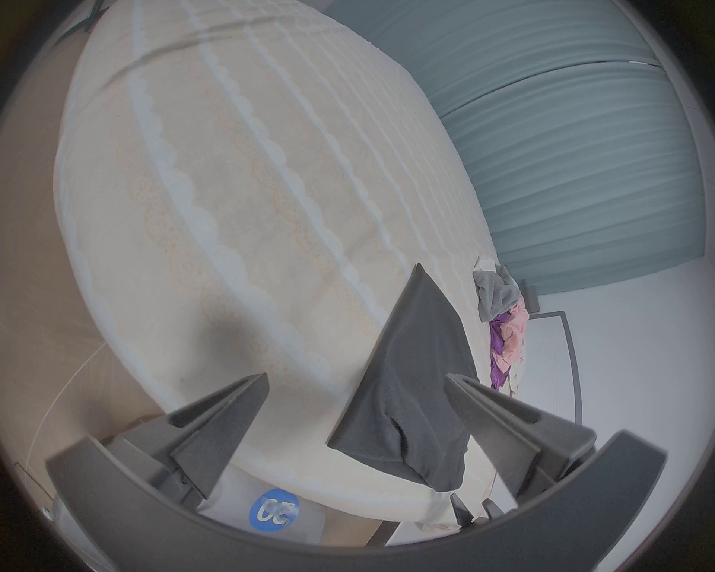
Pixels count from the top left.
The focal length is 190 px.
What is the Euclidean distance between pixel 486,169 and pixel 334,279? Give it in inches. 63.8 inches
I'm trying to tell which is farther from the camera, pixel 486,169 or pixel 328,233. Pixel 486,169
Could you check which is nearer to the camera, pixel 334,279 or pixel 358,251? Pixel 334,279
